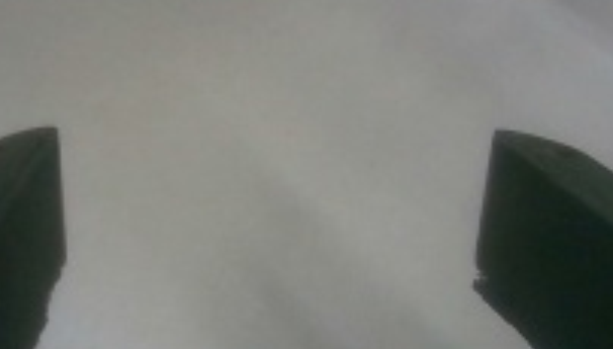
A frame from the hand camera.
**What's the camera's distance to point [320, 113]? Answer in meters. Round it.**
Point [320, 113] has a depth from the camera of 0.20 m.

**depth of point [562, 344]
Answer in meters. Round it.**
The z-distance from the camera to point [562, 344] is 0.09 m.

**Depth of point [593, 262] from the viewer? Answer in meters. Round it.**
The distance from the camera to point [593, 262] is 0.08 m.

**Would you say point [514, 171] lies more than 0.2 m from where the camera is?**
No

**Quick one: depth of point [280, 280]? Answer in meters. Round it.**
The distance between the camera and point [280, 280] comes out to 0.17 m.

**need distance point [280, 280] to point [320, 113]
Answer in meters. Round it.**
The straight-line distance between point [280, 280] and point [320, 113] is 0.05 m.

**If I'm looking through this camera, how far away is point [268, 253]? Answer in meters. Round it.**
Looking through the camera, point [268, 253] is about 0.18 m away.

